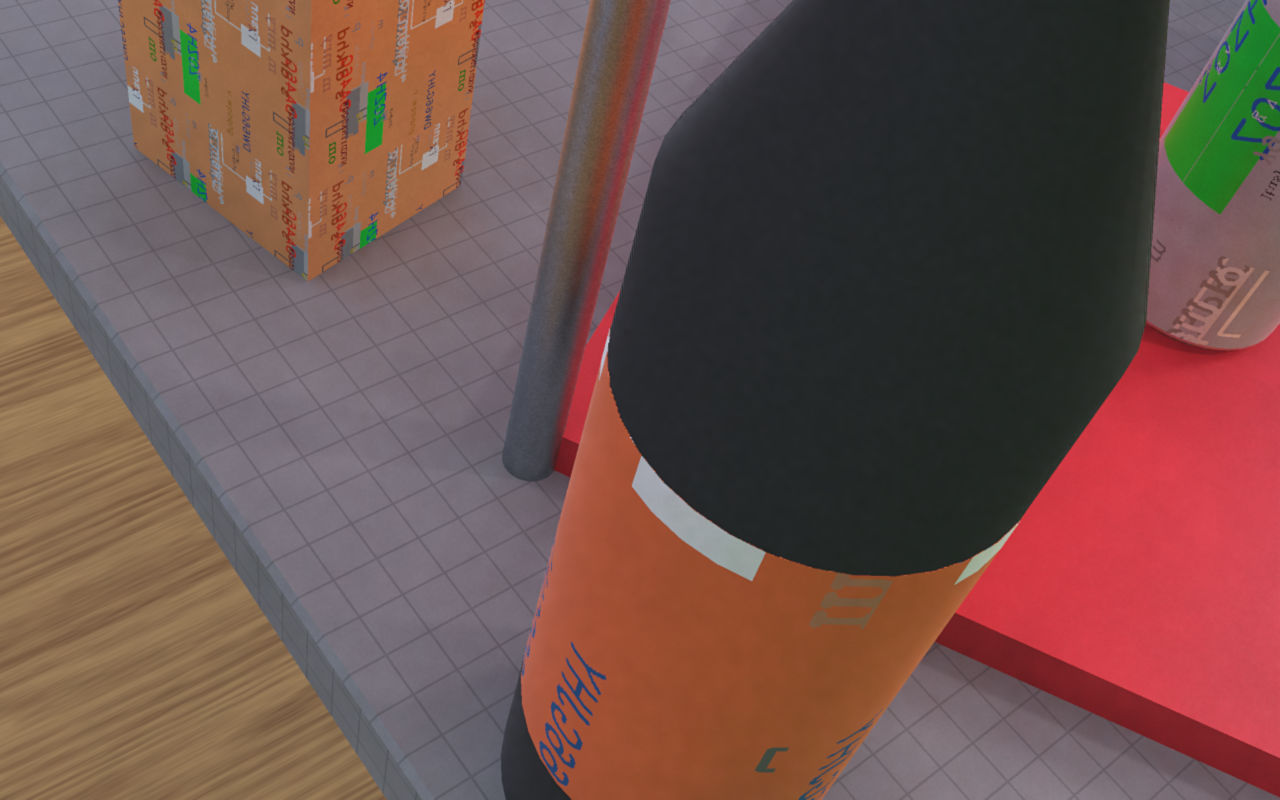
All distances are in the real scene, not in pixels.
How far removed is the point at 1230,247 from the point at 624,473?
285mm

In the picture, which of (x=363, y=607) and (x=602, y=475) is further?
(x=363, y=607)

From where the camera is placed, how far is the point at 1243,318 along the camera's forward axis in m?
0.444

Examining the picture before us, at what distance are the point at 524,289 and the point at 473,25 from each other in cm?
8.3

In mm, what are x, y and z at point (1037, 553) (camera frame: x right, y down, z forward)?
(114, 44, 389)

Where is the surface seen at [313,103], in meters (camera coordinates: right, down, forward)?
(-0.089, -0.081, 0.370)

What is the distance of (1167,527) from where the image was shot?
405mm

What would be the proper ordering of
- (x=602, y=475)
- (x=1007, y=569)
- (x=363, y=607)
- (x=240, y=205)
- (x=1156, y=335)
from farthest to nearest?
(x=1156, y=335), (x=240, y=205), (x=1007, y=569), (x=363, y=607), (x=602, y=475)

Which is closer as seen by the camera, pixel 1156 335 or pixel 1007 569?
pixel 1007 569

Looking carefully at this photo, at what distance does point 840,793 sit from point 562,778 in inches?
3.62

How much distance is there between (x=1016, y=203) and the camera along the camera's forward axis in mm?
164

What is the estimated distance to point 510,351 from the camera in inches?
16.55

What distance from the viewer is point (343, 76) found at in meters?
0.374

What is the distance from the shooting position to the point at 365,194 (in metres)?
0.418

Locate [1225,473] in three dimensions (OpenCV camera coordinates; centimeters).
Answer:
(18.3, 2.3, 42.5)

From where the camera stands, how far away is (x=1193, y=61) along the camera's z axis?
0.610 m

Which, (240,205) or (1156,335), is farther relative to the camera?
(1156,335)

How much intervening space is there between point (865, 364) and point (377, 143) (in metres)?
0.266

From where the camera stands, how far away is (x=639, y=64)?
28.2 centimetres

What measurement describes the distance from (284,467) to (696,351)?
21.8cm

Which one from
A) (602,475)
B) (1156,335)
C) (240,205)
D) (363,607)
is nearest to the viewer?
(602,475)

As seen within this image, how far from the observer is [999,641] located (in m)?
0.372

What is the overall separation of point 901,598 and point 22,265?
1308 mm
